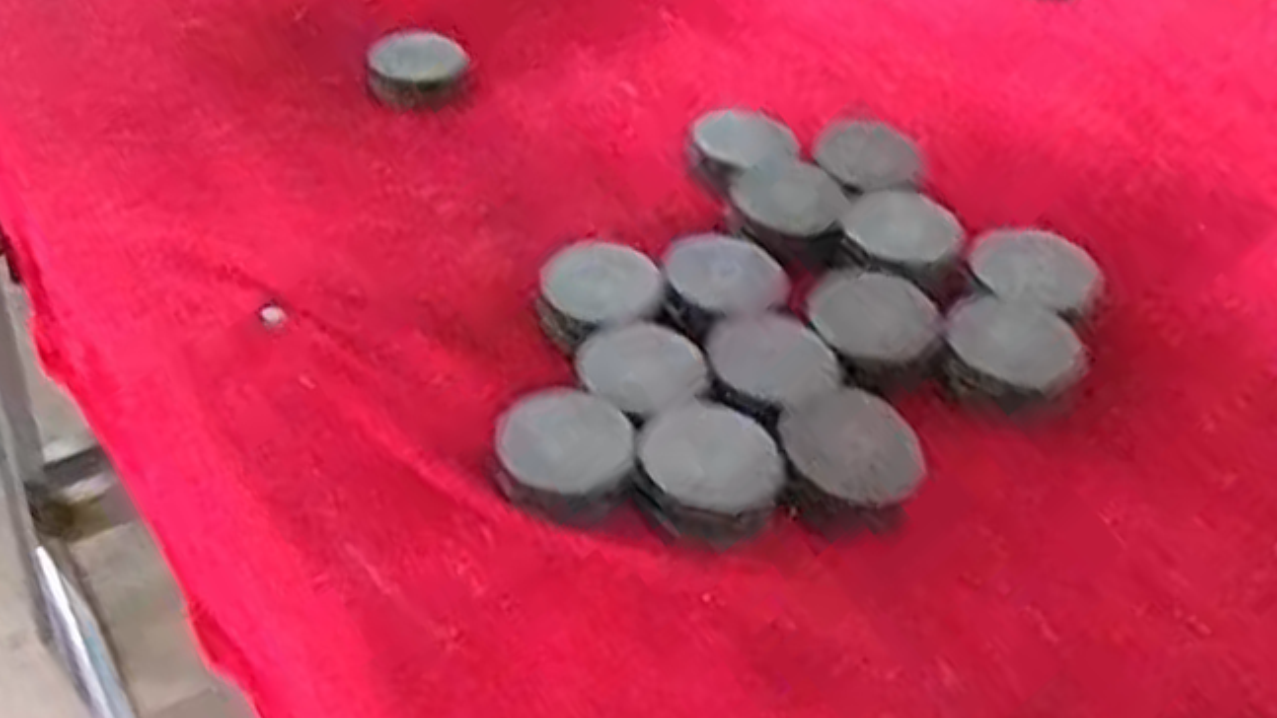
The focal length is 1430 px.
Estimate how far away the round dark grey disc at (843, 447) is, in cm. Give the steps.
Endpoints: (782, 447), (923, 448)
Real size ≈ 3.4 cm
Size in the image = √((923 - 782)² + (448 - 447)²) = 141 px
Depth = focal length × real size / size in the image = 1430 × 3.4 / 141 = 34.5 cm
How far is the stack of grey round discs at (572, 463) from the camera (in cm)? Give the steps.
Endpoints: (494, 454), (635, 454)
Real size ≈ 3.5 cm
Size in the image = 635 - 494 = 141 px
Depth = focal length × real size / size in the image = 1430 × 3.5 / 141 = 35.5 cm
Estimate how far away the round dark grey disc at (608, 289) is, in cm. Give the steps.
Endpoints: (538, 313), (655, 262)
Real size ≈ 3.5 cm
Size in the image = √((655 - 538)² + (313 - 262)²) = 128 px
Depth = focal length × real size / size in the image = 1430 × 3.5 / 128 = 39.1 cm
